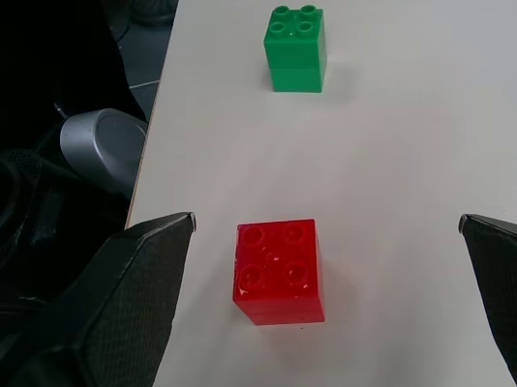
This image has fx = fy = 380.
Query: At what distance from the camera does the red cube at pixel (277, 269) appear?
(A) 8.6in
(B) 5.4in
Result: (B) 5.4in
Query: the red cube at pixel (277, 269), width
(A) 1.2in
(B) 0.5in
(C) 0.7in
Result: (A) 1.2in
Query: Tell me the actual length of the red cube at pixel (277, 269).
(A) 1.7in
(B) 3.6in
(C) 7.8in
(D) 16.8in
Result: (A) 1.7in
Query: Can you measure the green cube at pixel (295, 46) to the red cube at pixel (277, 269)?
(A) 20.0in
(B) 39.5in
(C) 10.2in
(D) 5.2in
Result: (D) 5.2in
Query: Find the distance between the green cube at pixel (295, 46) and the camera.
(A) 8.3in
(B) 5.4in
Result: (A) 8.3in
